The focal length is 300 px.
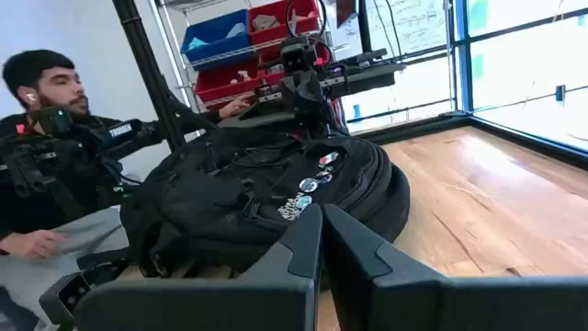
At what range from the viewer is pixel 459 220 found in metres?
0.375

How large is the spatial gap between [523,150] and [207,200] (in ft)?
1.794

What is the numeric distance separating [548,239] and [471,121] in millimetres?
469

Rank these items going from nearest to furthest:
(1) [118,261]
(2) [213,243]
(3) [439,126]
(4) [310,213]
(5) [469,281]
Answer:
(5) [469,281]
(4) [310,213]
(2) [213,243]
(1) [118,261]
(3) [439,126]

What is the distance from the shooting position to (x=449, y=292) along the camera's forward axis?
0.035 meters

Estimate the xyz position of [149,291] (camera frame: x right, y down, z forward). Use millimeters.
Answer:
(-17, 14, 34)

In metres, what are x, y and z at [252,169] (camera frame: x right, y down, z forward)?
(-0.066, 0.005, 0.458)

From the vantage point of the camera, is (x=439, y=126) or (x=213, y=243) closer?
(x=213, y=243)

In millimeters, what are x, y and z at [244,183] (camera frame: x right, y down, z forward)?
(-69, 23, 408)

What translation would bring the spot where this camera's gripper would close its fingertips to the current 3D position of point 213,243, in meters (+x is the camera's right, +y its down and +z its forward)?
(-0.105, 0.070, 0.234)

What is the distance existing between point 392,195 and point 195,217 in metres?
0.246

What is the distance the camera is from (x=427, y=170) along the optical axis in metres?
0.535

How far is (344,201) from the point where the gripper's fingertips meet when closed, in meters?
0.217

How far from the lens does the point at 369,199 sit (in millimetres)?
326

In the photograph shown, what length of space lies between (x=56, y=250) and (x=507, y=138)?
0.871 metres

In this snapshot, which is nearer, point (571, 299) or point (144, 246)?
point (571, 299)

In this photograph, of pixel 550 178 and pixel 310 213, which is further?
pixel 550 178

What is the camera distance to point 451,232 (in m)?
0.355

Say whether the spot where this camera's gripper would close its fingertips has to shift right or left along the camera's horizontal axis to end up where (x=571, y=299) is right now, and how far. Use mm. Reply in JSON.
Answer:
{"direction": "right", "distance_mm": 22}

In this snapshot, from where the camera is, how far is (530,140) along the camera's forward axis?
1.747ft

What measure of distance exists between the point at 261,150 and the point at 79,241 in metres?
0.369

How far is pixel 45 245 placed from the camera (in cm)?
51.8

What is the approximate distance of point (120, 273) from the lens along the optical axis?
46.0cm

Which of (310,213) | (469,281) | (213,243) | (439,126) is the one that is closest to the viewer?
(469,281)

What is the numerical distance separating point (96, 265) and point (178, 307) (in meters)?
0.536

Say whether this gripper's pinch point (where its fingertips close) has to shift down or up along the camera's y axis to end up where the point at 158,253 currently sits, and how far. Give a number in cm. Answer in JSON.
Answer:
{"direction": "down", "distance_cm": 9.4}

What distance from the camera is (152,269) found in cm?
41.0
